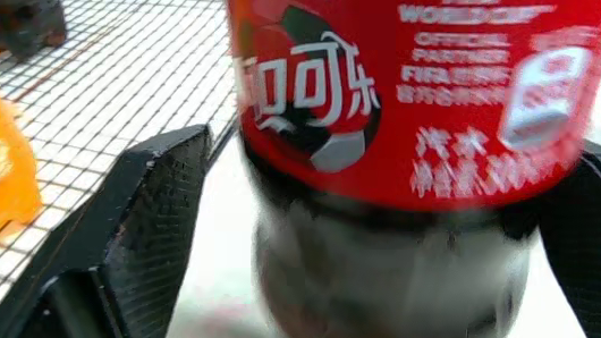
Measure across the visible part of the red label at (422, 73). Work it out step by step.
Real span ≈ 5.2 cm
Edge pixels: (237, 66), (597, 81)
Span in the image = sqrt((597 - 237)^2 + (81 - 66)^2) = 360 px
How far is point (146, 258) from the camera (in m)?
0.067
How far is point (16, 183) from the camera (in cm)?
19.1
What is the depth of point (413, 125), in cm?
5.6
